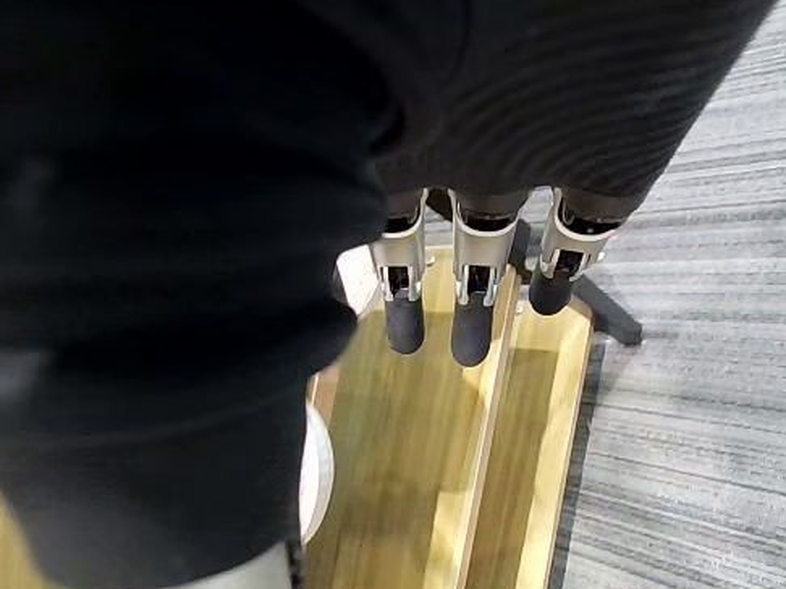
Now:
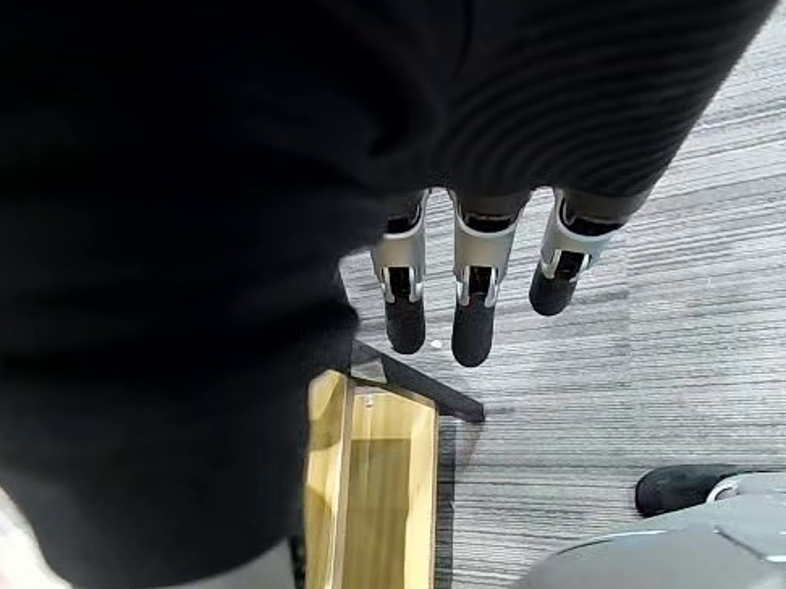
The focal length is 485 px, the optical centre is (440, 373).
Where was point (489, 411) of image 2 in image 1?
[647, 334]
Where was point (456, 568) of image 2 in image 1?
[584, 489]
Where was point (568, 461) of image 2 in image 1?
[734, 399]
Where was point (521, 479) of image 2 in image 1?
[673, 411]
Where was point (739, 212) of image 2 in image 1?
out of view
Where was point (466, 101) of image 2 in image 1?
on the gripper
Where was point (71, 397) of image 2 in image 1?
on the gripper
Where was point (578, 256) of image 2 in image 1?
on the gripper
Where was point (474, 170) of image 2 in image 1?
on the gripper
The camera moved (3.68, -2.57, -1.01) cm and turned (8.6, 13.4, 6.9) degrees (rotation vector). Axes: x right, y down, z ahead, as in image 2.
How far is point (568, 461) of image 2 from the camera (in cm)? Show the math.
Match in image 1: (734, 399)
Lens distortion: small
With the camera's turn undone = (734, 399) rotated by (-8.6, -13.4, -6.9) degrees = (604, 441)
Shift in x = 604 - 568 = 36 px
Pixels from centre = 604 - 440 = 164 px
Depth = (focal length * move right - pixels from centre * move ahead) / shift = (485 * 3.68 - 164 * (-1.01)) / 36 = (1784.8 - (-165.64)) / 36 = 1950.44 / 36 = 54.2 cm
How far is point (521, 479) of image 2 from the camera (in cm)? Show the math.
Match in image 1: (673, 411)
Lens distortion: small
With the camera's turn undone = (673, 411) rotated by (-8.6, -13.4, -6.9) degrees = (555, 459)
Shift in x = 555 - 521 = 34 px
Pixels from centre = 555 - 440 = 115 px
Depth = (focal length * move right - pixels from centre * move ahead) / shift = (485 * 3.68 - 115 * (-1.01)) / 34 = (1784.8 - (-116.15)) / 34 = 1900.95 / 34 = 55.9 cm
